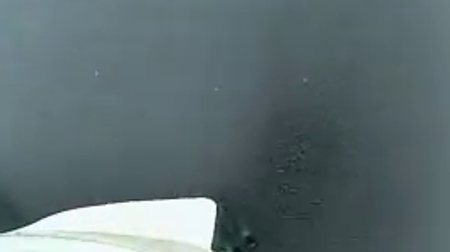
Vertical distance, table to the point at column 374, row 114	0 mm
